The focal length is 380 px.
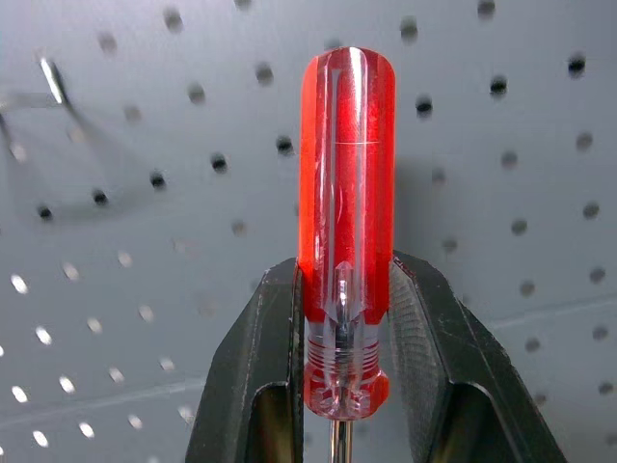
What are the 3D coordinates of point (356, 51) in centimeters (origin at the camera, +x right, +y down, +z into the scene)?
(1.2, -4.3, 9.0)

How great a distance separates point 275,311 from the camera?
7.5cm

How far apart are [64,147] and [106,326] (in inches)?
3.05

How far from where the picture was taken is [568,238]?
14.1 centimetres

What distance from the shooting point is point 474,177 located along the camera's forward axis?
138mm

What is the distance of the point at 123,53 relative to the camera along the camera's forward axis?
135 mm

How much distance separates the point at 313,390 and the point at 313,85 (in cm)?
7.6

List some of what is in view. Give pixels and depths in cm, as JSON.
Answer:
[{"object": "red-handled screwdriver", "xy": [345, 193], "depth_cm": 9.0}]

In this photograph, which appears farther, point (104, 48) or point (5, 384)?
point (5, 384)

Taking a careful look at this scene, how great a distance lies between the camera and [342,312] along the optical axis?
0.302ft

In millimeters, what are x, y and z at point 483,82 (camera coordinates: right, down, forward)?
(61, -52, 130)

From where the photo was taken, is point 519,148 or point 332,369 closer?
point 332,369

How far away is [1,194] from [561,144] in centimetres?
21.9

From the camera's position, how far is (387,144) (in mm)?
93

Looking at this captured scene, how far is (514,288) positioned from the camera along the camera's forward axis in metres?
0.148

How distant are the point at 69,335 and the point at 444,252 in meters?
0.165

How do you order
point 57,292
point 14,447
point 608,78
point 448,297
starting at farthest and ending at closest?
point 14,447 > point 57,292 > point 608,78 > point 448,297

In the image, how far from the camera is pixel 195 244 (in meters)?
0.152
